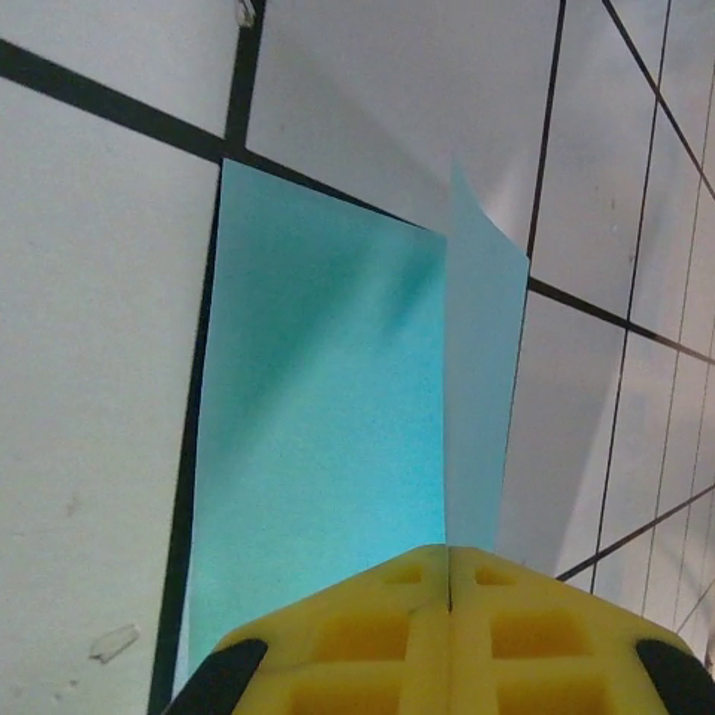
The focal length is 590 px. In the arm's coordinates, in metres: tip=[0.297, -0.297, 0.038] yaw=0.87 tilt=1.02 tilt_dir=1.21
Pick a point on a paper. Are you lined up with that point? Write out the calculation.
Paper: at (331, 447)
Where the gripper would land if lowered straight down: (316, 532)
Gap right in the picture ~ 0.004 m
Gap up in the picture ~ 0.015 m
Picture right, in the arm's axes = (cos(yaw), sin(yaw)) = (cos(0.87), sin(0.87)) = (0.645, 0.764)
Picture up, in the arm's axes = (-sin(yaw), cos(yaw)) = (-0.764, 0.645)
Move = gap right * picture right + gap up * picture up = 0.004 * (0.645, 0.764) + 0.015 * (-0.764, 0.645) = (-0.009, 0.013) m
New position = tip + move = (0.297, -0.297) + (-0.009, 0.013) = (0.288, -0.284) m
Distance to move = sqrt((-0.009)**2 + 0.013**2) = 0.016 m
Lined up (within 0.02 m)? 0.016 < 0.02, so yes
